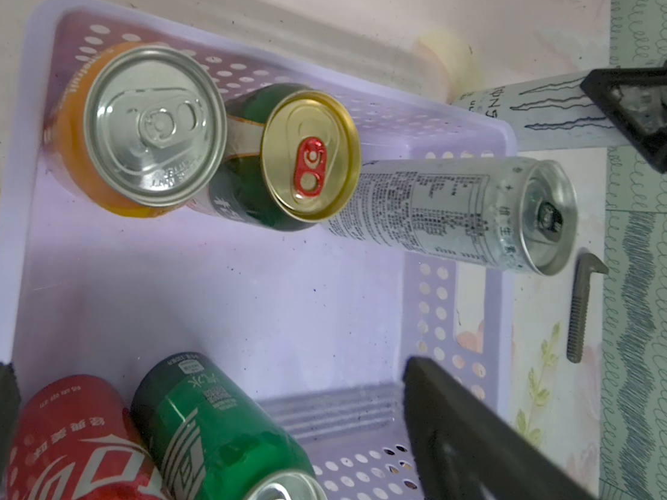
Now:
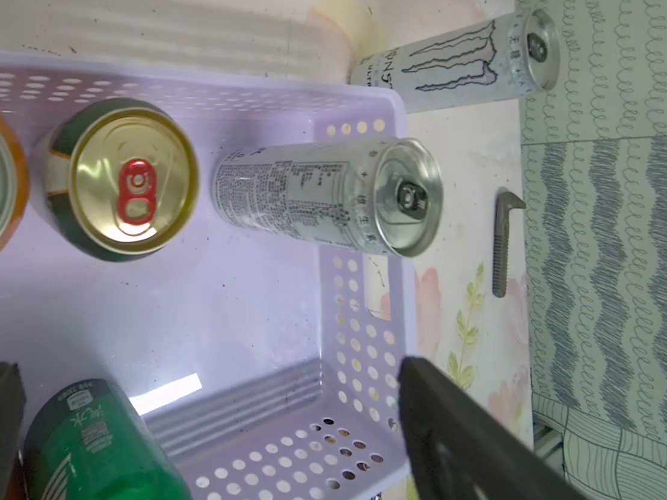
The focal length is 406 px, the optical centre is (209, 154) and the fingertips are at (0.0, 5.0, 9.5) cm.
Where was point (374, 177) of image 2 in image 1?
[521, 191]
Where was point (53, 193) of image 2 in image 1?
[239, 155]
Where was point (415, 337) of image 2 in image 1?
[506, 374]
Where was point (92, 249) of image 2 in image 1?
[261, 213]
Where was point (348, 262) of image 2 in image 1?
[437, 290]
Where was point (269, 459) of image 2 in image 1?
[332, 475]
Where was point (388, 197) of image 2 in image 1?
[529, 213]
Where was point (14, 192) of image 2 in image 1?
[221, 146]
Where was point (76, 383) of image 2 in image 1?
[182, 353]
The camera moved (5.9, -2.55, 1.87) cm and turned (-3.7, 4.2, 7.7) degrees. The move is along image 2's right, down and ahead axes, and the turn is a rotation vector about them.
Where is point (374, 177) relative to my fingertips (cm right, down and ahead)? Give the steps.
Match in image 1: (521, 191)
Lens distortion: small
Corrected for the turn = (521, 191) rotated by (3.7, -4.2, -7.7) degrees = (476, 126)
Parallax in x = 476 - 374 = 102 px
Pixels from centre = 476 - 209 = 267 px
Depth = (focal length * move right - pixels from centre * move ahead) / parallax = (406 * 5.9 - 267 * 1.87) / 102 = (2395.4 - 499.29) / 102 = 1896.11 / 102 = 18.6 cm
Right of the camera = (x - centre x) * depth / focal length = (374 - 209) * 18.6 / 406 = 7.6 cm
Down from the camera = (y - centre y) * depth / focal length = (177 - 154) * 18.6 / 406 = 1.1 cm
Offset = (right, down, depth) - fingertips = (7.6, 1.1, 18.6) - (0.0, 5.0, 9.5) = (7.6, -3.9, 9.1) cm
Between the fingers? no
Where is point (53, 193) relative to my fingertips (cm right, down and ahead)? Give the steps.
Match in image 1: (239, 155)
Lens distortion: small
Corrected for the turn = (239, 155) rotated by (3.7, -4.2, -7.7) degrees = (207, 127)
Parallax in x = 207 - 53 = 154 px
Pixels from centre = 207 - 209 = -2 px
Depth = (focal length * move right - pixels from centre * move ahead) / parallax = (406 * 5.9 - (-2) * 1.87) / 154 = (2395.4 - (-3.74)) / 154 = 2399.14 / 154 = 15.6 cm
Right of the camera = (x - centre x) * depth / focal length = (53 - 209) * 15.6 / 406 = -6.0 cm
Down from the camera = (y - centre y) * depth / focal length = (193 - 154) * 15.6 / 406 = 1.5 cm
Offset = (right, down, depth) - fingertips = (-6.0, 1.5, 15.6) - (0.0, 5.0, 9.5) = (-6.0, -3.5, 6.1) cm
Between the fingers? no
